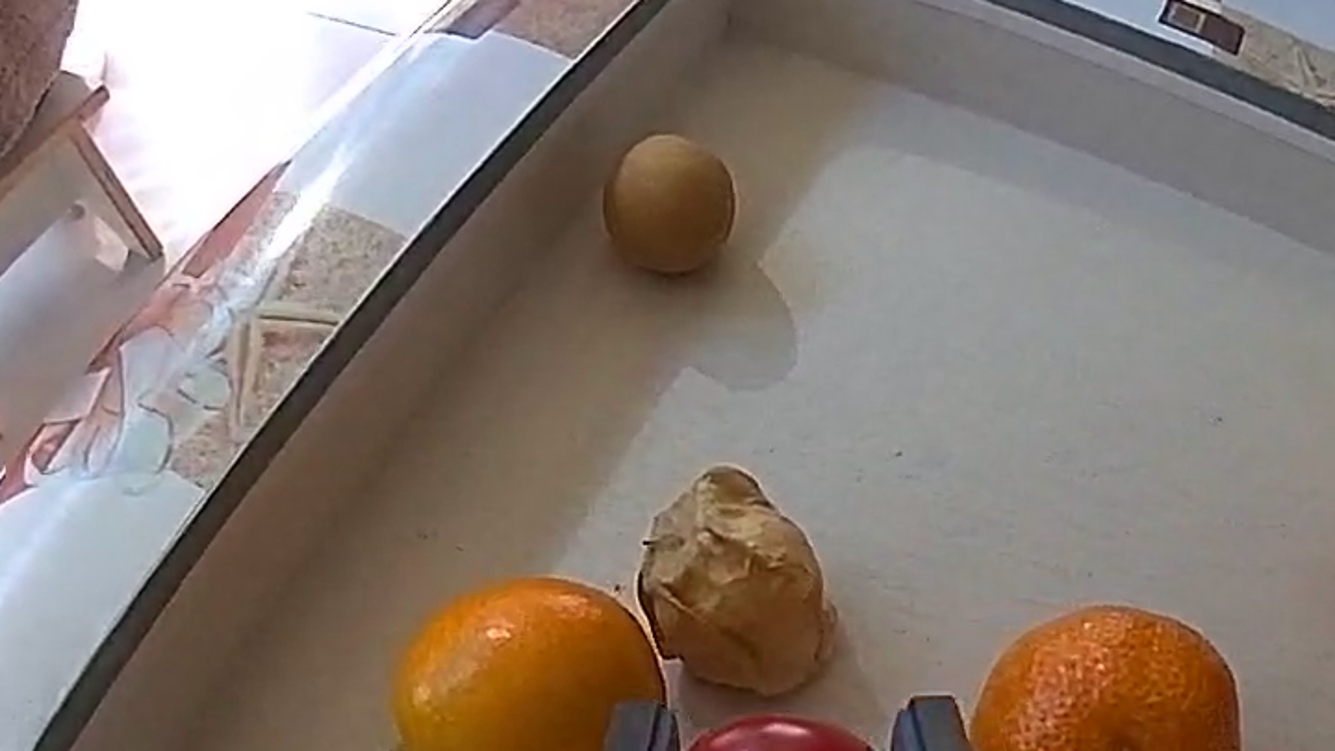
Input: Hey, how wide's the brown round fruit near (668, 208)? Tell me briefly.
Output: I'd put it at 2.5 cm.
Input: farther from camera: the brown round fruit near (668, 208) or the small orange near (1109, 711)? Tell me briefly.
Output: The brown round fruit is more distant.
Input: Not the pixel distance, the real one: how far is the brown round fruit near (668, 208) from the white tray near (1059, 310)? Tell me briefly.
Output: About 8.0 cm apart.
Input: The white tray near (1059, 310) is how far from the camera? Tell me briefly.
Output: Its depth is about 22.2 cm.
